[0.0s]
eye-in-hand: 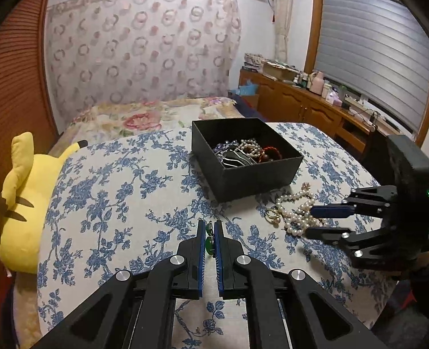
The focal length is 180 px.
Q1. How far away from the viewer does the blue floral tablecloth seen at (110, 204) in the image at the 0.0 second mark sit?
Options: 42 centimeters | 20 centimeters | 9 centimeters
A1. 20 centimeters

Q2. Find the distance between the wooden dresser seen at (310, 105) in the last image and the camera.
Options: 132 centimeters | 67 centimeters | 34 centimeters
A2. 132 centimeters

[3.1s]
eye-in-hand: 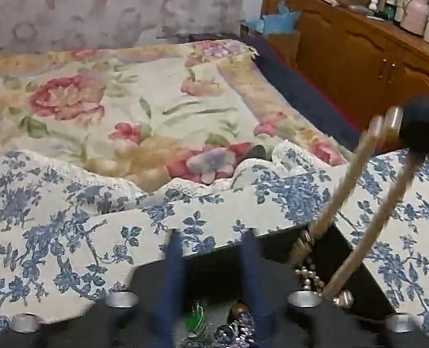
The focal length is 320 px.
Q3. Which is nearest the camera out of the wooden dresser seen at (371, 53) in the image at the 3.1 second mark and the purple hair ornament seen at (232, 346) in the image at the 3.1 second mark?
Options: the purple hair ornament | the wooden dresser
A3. the purple hair ornament

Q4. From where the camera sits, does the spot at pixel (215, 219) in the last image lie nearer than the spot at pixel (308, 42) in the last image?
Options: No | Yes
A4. Yes

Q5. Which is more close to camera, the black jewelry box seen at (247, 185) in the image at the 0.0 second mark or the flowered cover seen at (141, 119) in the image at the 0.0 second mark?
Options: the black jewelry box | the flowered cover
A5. the black jewelry box

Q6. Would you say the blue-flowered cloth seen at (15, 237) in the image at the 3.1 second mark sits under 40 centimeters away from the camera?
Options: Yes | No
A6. Yes

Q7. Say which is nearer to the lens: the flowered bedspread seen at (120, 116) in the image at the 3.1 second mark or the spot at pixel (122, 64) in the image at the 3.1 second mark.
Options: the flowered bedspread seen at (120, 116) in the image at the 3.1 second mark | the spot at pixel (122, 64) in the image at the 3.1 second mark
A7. the flowered bedspread seen at (120, 116) in the image at the 3.1 second mark

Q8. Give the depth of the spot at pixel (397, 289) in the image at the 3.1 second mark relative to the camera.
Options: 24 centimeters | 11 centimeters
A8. 24 centimeters

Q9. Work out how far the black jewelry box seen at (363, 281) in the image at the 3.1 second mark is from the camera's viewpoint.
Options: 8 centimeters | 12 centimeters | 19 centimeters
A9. 19 centimeters

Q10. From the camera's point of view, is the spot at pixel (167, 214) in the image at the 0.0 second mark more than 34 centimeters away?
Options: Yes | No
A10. No

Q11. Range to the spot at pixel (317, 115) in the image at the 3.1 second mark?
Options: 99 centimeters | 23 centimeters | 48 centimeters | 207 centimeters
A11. 99 centimeters

